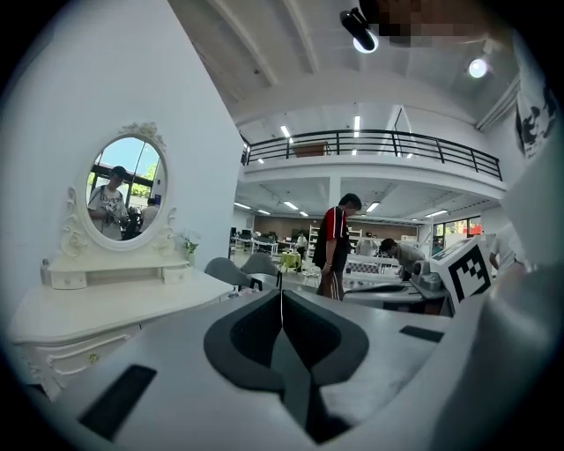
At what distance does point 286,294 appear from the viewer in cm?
9.8

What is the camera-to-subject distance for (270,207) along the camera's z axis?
531.8 centimetres

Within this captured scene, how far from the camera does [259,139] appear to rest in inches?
198.28

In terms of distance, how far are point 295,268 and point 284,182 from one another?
268.5 cm

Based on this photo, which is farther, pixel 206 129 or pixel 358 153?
pixel 358 153

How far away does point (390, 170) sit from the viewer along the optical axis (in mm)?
2180

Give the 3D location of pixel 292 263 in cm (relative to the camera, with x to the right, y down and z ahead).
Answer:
(32.5, 124.5, 417.4)

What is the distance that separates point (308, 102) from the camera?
3339 mm

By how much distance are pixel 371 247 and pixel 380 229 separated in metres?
1.772

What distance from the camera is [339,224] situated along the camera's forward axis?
54.72 inches

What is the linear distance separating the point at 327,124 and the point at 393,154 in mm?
2779

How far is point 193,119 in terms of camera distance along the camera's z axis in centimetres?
71.2

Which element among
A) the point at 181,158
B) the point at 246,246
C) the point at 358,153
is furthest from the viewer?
the point at 246,246

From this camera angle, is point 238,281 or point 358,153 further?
point 358,153

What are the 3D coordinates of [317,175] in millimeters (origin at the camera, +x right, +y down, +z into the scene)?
(794, -1105, 2810)

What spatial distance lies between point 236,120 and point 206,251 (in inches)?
211.87

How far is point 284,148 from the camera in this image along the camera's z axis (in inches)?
130.62

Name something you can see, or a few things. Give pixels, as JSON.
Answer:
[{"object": "table", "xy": [97, 309]}]
